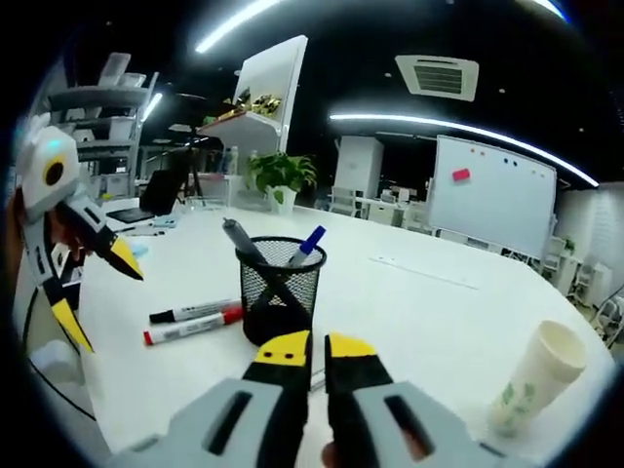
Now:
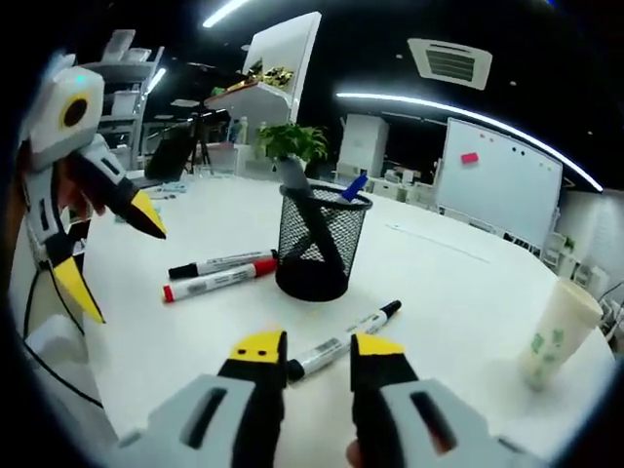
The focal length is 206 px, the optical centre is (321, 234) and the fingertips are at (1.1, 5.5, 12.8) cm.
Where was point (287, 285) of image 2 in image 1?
[252, 333]
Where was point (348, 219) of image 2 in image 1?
[302, 276]
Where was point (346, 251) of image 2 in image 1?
[307, 300]
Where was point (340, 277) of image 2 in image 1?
[304, 324]
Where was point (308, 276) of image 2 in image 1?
[275, 323]
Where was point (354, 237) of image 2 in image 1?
[311, 290]
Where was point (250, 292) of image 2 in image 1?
[219, 339]
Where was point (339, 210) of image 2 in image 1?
[290, 272]
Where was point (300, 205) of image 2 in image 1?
[254, 267]
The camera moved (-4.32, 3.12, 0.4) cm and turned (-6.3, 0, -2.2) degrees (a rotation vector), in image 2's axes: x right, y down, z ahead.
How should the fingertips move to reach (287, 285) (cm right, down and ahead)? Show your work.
Same point in image 1: (252, 333)
Lens distortion: too large to triangulate
Estimated depth ~ 19.3 cm
Right of the camera ~ -3.3 cm
Down from the camera ~ 4.9 cm
Offset = (right, down, depth) - fingertips = (-3.3, 4.9, 19.3) - (1.1, 5.5, 12.8) = (-4.4, -0.6, 6.5) cm
Would the fingertips close on that exact spot? no
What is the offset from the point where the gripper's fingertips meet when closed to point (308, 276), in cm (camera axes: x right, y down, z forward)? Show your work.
Same point in image 1: (275, 323)
Lens distortion: too large to triangulate
Estimated depth ~ 18.0 cm
Right of the camera = (x - centre x) * depth / focal length = (308 - 321) * 18.0 / 206 = -1.1 cm
Down from the camera = (y - centre y) * depth / focal length = (276 - 234) * 18.0 / 206 = 3.7 cm
Offset = (right, down, depth) - fingertips = (-1.1, 3.7, 18.0) - (1.1, 5.5, 12.8) = (-2.2, -1.8, 5.2) cm
Would the fingertips close on that exact spot? no
